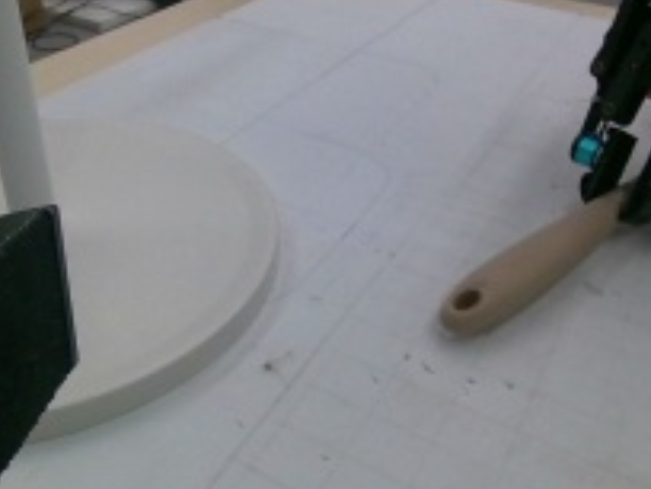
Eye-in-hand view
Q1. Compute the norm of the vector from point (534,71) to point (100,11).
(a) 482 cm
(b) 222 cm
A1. b

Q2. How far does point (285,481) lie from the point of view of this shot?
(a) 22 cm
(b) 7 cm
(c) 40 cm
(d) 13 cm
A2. a

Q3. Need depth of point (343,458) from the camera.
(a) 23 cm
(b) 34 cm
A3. a

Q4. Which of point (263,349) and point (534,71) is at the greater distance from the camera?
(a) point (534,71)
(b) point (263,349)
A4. a

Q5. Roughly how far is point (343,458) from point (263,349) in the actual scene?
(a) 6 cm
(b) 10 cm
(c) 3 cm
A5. a

